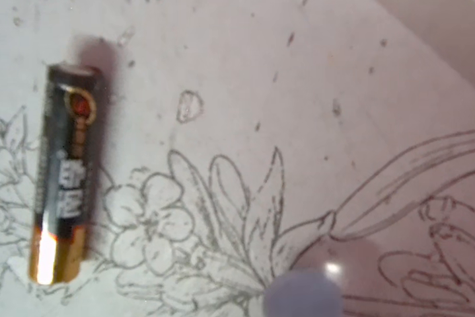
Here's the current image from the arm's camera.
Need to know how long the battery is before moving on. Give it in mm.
Approximately 44 millimetres.

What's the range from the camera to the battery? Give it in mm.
The depth is 86 millimetres.

